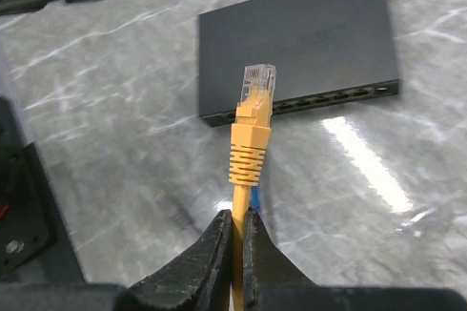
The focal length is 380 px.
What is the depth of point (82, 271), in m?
0.341
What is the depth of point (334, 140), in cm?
29.1
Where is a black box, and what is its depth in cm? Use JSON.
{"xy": [324, 31], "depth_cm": 28.7}
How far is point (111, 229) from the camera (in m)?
0.341
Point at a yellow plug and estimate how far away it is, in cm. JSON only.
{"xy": [250, 135], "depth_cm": 13.0}
